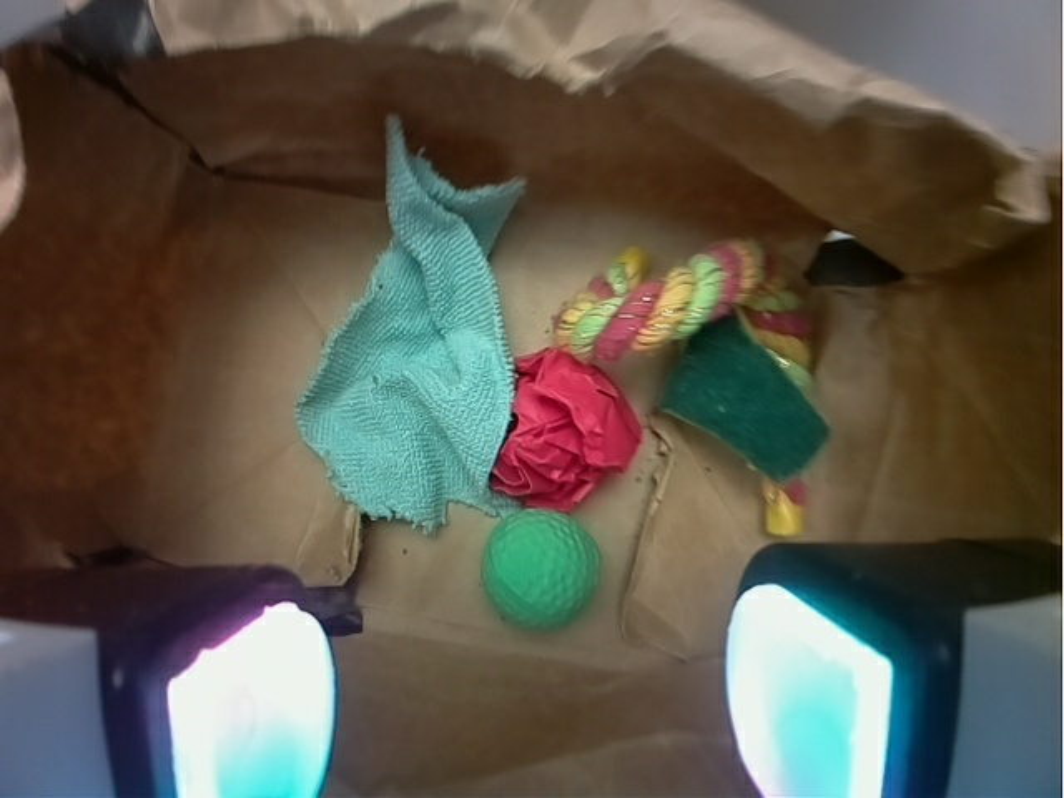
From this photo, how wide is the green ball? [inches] around 1.5 inches
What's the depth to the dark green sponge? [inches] around 6.7 inches
